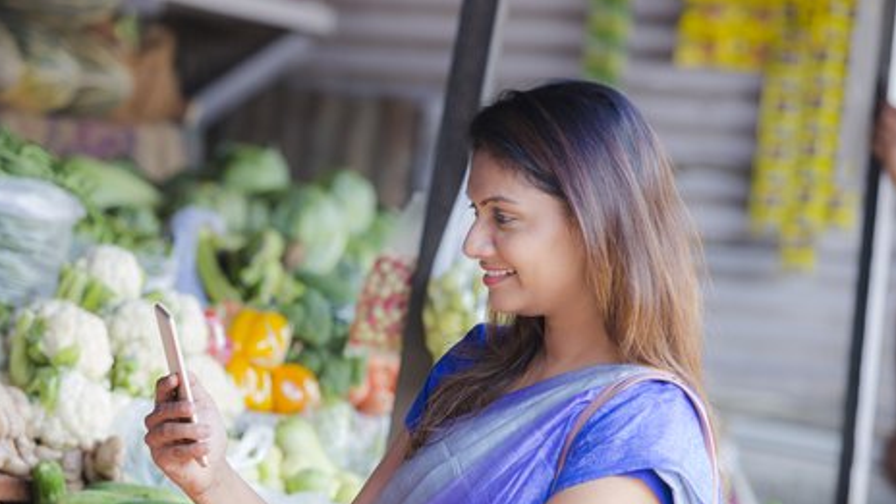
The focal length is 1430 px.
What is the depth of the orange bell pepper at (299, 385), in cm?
455.5
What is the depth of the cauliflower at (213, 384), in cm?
413.1
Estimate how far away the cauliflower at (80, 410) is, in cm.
355.3
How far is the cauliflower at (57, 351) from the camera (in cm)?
372.1
